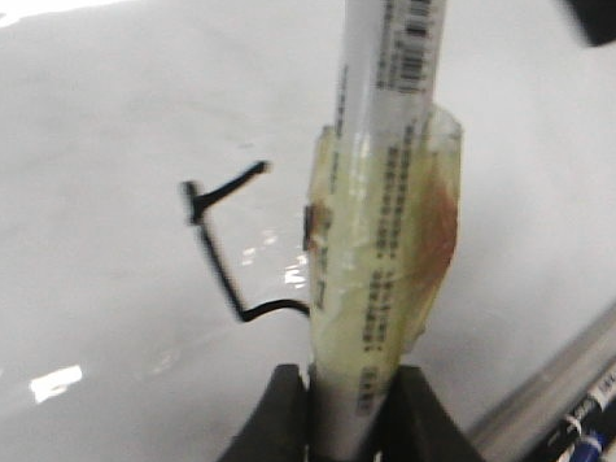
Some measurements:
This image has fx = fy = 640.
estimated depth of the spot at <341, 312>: 0.10 metres.
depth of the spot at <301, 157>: 0.20 metres.
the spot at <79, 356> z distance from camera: 0.15 metres.
